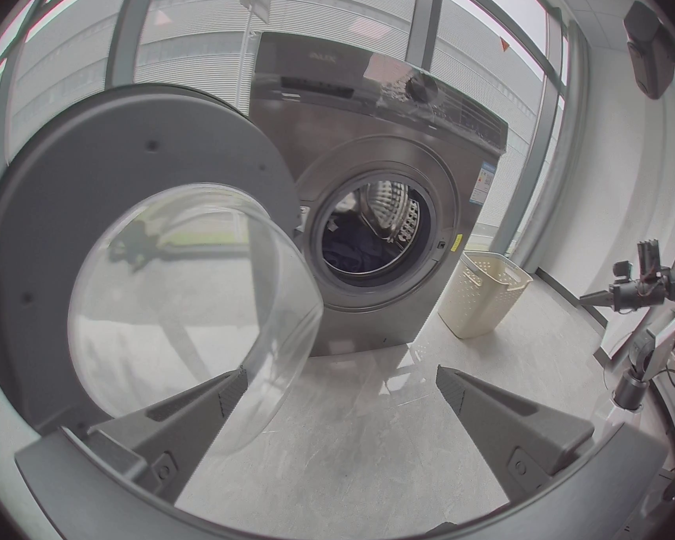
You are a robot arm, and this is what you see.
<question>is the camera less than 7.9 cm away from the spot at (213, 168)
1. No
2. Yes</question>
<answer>1.</answer>
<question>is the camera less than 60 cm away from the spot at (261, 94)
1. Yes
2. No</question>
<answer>1.</answer>
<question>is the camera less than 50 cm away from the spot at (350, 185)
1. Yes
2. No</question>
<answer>1.</answer>
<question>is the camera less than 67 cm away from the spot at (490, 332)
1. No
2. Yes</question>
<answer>1.</answer>
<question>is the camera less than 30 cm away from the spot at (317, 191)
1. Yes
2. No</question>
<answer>2.</answer>
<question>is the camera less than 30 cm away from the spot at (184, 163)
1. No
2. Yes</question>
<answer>2.</answer>
